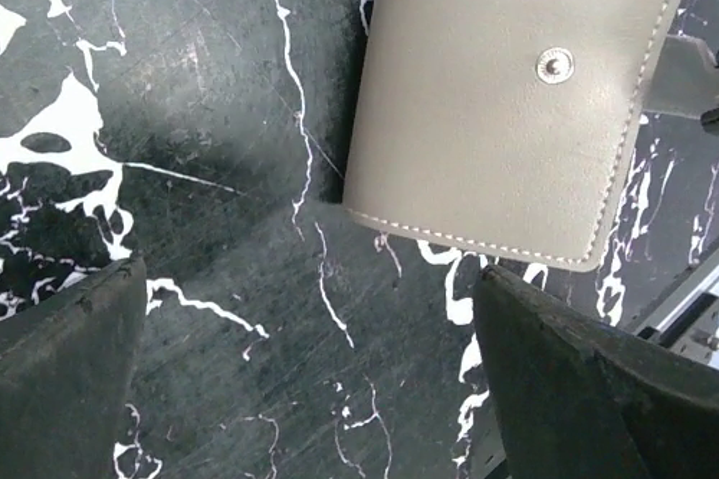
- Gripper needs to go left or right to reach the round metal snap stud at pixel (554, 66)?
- Going by the photo, right.
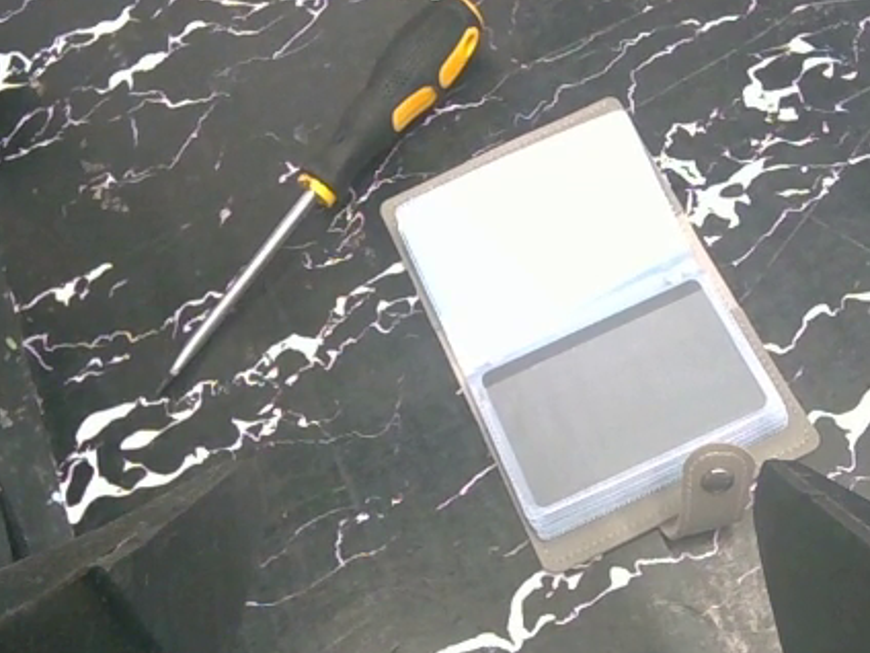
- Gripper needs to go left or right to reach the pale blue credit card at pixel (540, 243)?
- Going by the photo, right.
